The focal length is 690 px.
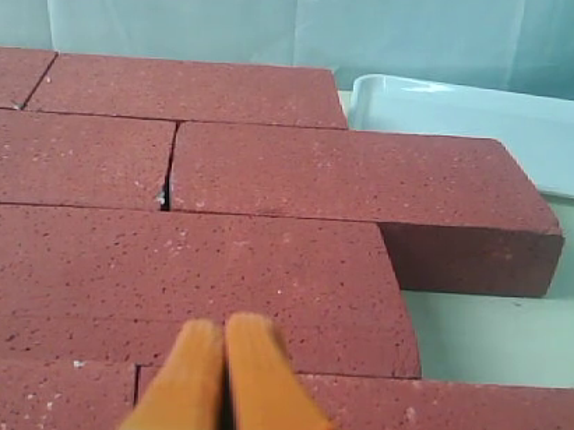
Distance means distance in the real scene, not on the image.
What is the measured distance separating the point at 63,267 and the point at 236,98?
242mm

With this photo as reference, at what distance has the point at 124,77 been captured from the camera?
552 mm

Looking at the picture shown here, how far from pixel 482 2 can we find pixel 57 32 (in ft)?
1.42

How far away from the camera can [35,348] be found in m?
0.29

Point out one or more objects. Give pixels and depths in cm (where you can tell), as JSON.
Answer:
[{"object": "brick rows", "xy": [165, 274], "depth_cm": 34.5}, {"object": "white tray", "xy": [513, 138]}]

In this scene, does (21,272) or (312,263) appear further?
(312,263)

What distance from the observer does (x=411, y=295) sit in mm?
434

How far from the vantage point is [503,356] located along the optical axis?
0.40 meters

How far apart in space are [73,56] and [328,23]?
26.6 cm

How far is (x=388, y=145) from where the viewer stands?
49.0 cm

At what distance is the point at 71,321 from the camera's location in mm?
310

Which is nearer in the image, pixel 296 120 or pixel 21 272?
pixel 21 272

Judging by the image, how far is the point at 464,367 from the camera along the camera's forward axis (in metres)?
0.39

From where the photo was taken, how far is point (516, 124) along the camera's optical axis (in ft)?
2.20

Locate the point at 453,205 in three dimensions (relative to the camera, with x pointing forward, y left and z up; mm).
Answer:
(431, -101, 6)

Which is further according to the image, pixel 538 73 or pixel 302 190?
pixel 538 73

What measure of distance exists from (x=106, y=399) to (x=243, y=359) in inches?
7.62

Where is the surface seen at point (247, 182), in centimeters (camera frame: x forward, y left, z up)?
(43.1, 2.5, 2.1)
